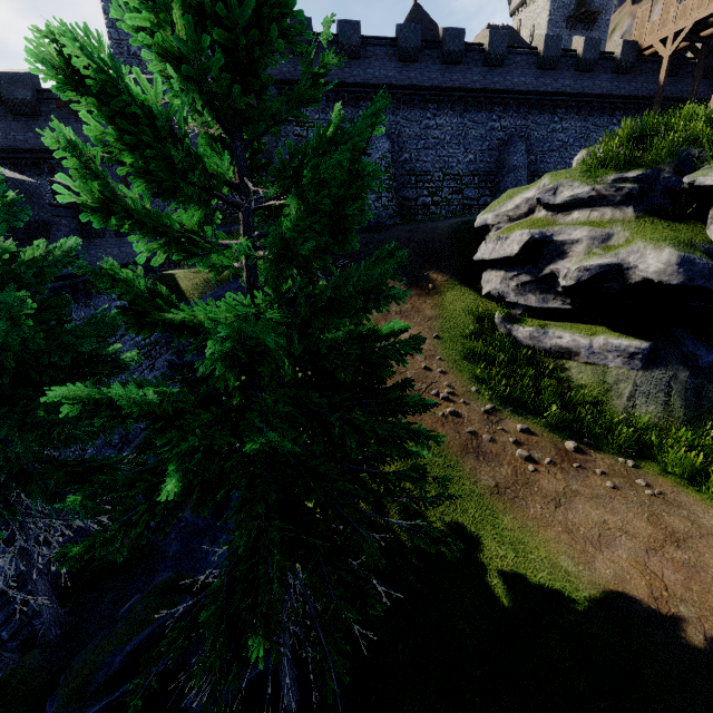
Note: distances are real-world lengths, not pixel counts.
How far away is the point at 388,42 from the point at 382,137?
5.37m

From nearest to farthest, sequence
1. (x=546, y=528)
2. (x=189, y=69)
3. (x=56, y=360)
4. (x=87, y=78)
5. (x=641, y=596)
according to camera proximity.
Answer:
(x=87, y=78), (x=189, y=69), (x=641, y=596), (x=56, y=360), (x=546, y=528)

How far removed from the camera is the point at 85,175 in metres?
3.24

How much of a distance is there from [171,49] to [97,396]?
331cm

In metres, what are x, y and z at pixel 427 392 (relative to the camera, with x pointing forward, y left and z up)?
(11.12, -2.21, -1.13)

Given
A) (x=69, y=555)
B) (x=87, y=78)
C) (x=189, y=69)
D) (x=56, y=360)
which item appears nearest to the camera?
(x=87, y=78)

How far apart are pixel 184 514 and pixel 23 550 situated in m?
3.92

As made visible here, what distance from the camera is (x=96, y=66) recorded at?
9.33ft

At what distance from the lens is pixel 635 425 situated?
10.3 m

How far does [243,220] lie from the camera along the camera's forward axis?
4.41m

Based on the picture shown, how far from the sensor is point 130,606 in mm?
8273

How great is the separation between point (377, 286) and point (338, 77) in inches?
1035

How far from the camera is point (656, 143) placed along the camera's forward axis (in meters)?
11.1

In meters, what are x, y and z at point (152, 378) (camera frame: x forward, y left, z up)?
(22.02, 12.62, -1.34)

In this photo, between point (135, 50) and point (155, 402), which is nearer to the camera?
point (155, 402)

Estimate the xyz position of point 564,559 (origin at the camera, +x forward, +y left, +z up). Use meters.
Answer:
(6.82, -3.97, -3.89)

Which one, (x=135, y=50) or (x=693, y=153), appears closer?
(x=693, y=153)

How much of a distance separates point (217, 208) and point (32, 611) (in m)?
20.7

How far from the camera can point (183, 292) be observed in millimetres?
13922

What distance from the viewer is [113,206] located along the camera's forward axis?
3148 millimetres

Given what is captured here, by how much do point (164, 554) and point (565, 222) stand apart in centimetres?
1611

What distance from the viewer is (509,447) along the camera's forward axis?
9562mm

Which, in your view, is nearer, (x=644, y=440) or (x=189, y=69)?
(x=189, y=69)
